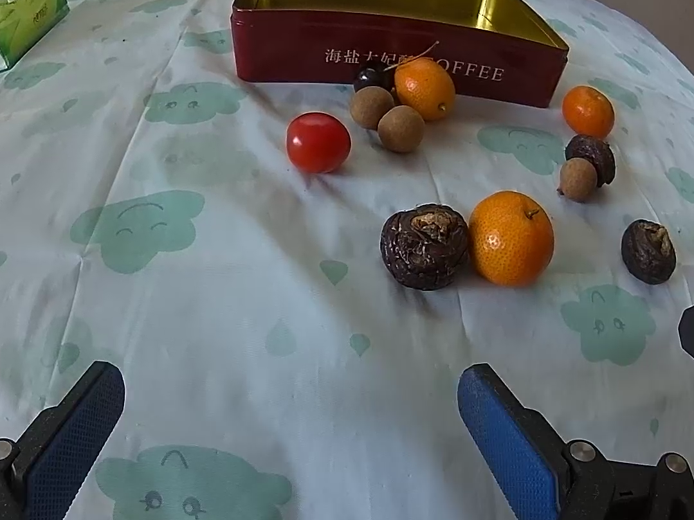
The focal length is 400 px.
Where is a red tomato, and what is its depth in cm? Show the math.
Pixel: (318, 141)
Edge pixels: (285, 143), (351, 143)
Span in the image = 351 - 285 = 66 px
Actual span ≈ 3.1 cm
Distance = focal length * actual span / span in the image = 400 * 3.1 / 66 = 18.8 cm
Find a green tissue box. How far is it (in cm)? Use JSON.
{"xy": [9, 19], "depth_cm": 27.6}
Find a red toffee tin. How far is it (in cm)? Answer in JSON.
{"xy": [288, 45], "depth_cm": 21.5}
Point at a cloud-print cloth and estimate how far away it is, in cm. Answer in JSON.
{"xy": [160, 225], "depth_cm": 17.8}
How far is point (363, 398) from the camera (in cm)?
13.3
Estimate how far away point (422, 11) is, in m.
0.321
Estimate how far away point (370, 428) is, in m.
0.126
